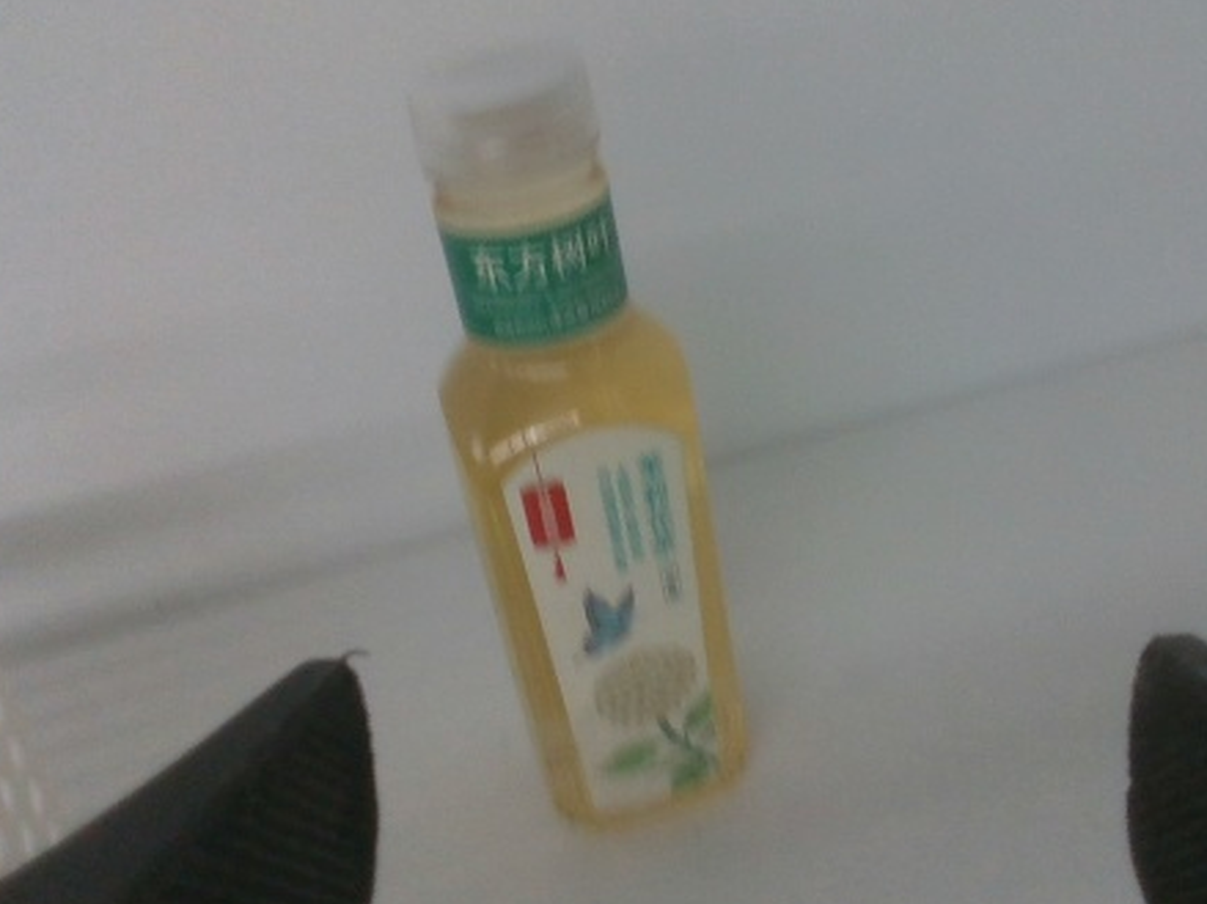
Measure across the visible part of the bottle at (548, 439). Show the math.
True span ≈ 5.9 cm
Edge pixels: (458, 461), (693, 406)
Span in the image = √((693 − 458)² + (461 − 406)²) = 241 px
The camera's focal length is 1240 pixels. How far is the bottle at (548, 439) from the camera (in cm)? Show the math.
Depth = focal length × true span / span in the image = 1240 × 5.9 / 241 = 30.4 cm
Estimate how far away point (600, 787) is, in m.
0.35
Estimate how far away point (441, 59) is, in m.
0.41
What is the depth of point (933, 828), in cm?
34.5
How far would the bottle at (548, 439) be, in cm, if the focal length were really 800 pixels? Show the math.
Depth = focal length × true span / span in the image = 800 × 5.9 / 241 = 19.6 cm
